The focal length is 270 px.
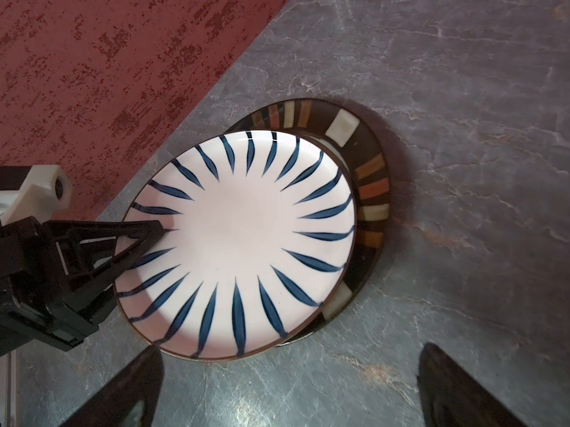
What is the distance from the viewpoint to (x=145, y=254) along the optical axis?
23.9 cm

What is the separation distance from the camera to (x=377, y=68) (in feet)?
0.94

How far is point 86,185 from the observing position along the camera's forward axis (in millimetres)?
440

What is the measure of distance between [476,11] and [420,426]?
1.088 feet

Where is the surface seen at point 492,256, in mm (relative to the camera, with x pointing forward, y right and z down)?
(185, 139, 27)

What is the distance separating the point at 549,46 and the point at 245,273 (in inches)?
11.81

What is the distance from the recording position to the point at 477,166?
209mm

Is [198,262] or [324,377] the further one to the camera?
[198,262]

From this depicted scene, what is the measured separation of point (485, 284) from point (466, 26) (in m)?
0.23

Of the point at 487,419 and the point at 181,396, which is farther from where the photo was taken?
the point at 181,396

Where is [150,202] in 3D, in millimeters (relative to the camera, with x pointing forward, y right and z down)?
(262, -128, -10)

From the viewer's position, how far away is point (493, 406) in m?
0.07

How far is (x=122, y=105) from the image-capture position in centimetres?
40.8

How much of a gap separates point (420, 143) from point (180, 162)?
225mm

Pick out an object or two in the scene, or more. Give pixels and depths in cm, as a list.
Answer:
- striped plate (238,244): 24.3 cm
- dark-rimmed plate (373,171): 22.0 cm

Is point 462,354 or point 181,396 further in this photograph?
point 181,396

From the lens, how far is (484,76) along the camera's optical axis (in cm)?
23.2

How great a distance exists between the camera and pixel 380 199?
0.680ft
